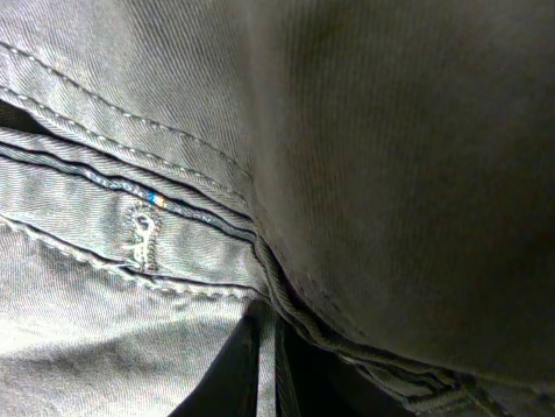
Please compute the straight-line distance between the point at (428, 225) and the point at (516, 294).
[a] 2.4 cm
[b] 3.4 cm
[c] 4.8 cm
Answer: [a]
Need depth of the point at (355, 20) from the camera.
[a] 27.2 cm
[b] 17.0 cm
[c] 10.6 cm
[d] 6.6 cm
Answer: [d]
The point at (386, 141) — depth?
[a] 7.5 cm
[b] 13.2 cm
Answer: [a]
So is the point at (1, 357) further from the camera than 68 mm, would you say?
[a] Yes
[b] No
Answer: [a]
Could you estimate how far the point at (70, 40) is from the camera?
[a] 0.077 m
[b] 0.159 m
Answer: [a]
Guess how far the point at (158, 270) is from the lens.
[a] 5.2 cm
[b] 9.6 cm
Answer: [b]
